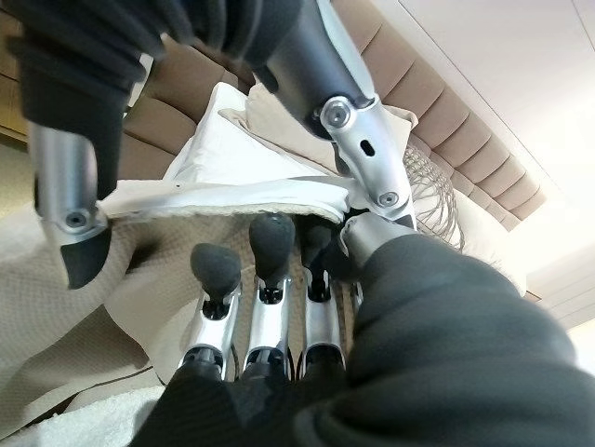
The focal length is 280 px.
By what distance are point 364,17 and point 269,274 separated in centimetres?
105.5

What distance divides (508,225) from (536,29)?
3.158ft

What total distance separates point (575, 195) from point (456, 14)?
4.845 ft

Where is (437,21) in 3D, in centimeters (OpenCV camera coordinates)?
(52.5, -75.0, 105.1)

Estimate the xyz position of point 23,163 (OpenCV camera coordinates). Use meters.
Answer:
(-0.679, -0.159, 0.712)

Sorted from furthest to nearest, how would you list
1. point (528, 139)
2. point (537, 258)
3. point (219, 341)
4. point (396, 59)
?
point (537, 258) → point (528, 139) → point (396, 59) → point (219, 341)

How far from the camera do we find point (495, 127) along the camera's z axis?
1385 millimetres

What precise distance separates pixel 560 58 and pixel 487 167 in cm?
48.1

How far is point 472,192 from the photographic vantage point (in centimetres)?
142.3

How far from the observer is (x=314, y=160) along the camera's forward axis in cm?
83.6

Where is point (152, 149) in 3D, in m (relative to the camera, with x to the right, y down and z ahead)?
(-0.369, -0.201, 0.740)

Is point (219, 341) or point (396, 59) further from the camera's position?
point (396, 59)

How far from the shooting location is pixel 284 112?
763mm

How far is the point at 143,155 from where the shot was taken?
2.325 feet

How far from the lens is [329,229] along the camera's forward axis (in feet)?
0.35

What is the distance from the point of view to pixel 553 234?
80.37 inches

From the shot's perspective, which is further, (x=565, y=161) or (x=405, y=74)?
(x=565, y=161)

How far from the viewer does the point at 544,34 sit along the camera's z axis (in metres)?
1.09

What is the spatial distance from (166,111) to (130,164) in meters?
0.29

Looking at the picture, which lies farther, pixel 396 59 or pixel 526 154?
pixel 526 154

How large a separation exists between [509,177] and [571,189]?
706 millimetres

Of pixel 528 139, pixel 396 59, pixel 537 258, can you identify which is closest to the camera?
pixel 396 59

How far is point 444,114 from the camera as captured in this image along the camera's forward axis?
1.15m
